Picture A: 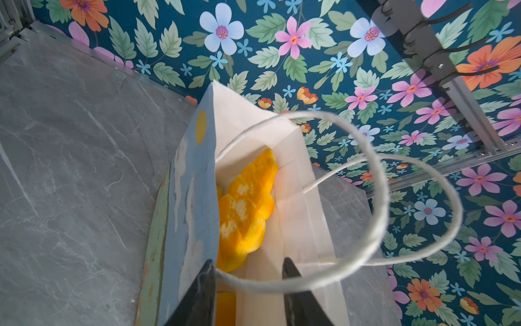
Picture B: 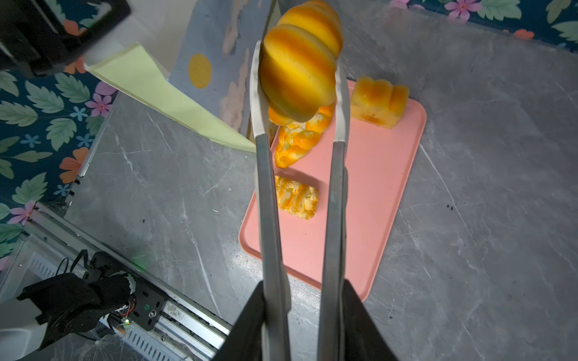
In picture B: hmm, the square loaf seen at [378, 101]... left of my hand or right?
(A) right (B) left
A
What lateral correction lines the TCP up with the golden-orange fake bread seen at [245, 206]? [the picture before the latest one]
left: 0.3 centimetres
